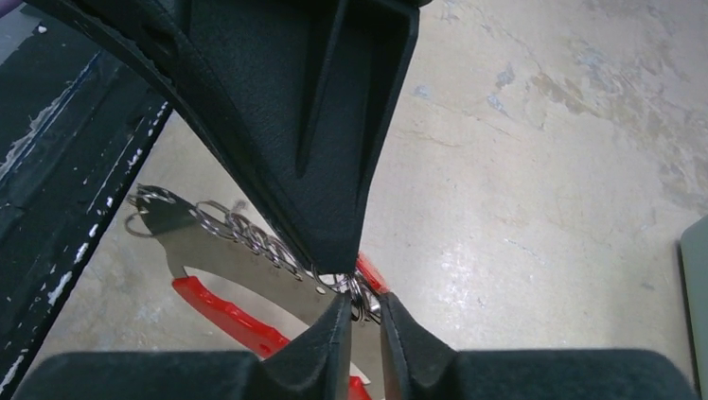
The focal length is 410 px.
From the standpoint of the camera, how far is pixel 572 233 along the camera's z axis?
305 mm

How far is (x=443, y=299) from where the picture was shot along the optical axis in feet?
0.85

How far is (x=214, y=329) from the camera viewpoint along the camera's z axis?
23.0 centimetres

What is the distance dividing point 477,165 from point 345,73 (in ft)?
0.76

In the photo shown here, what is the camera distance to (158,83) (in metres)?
0.11

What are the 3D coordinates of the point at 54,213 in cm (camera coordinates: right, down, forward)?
(-17.7, 0.8, 24.7)

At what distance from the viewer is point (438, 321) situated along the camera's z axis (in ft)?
0.83

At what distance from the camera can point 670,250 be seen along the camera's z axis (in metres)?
0.31

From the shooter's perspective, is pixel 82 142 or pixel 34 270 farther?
pixel 82 142

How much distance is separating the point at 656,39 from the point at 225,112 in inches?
22.35

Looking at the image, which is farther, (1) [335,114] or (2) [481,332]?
(2) [481,332]

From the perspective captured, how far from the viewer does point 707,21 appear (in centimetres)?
52.0

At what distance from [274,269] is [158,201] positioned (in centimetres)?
5.0

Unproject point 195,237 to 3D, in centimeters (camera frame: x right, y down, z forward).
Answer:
(-6.1, 1.5, 16.1)

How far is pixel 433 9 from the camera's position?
0.42m

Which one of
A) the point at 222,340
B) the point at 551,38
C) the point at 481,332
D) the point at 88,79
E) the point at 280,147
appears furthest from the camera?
the point at 551,38

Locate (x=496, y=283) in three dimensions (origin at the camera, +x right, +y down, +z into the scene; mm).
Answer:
(97, 57, 272)

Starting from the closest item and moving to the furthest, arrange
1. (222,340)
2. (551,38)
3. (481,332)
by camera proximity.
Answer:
(222,340), (481,332), (551,38)

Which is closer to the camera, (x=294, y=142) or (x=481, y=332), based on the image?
(x=294, y=142)

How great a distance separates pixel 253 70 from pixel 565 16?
48.2 centimetres

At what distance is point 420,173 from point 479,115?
90 mm

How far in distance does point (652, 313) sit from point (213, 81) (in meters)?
0.33

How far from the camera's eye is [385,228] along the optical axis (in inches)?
11.06
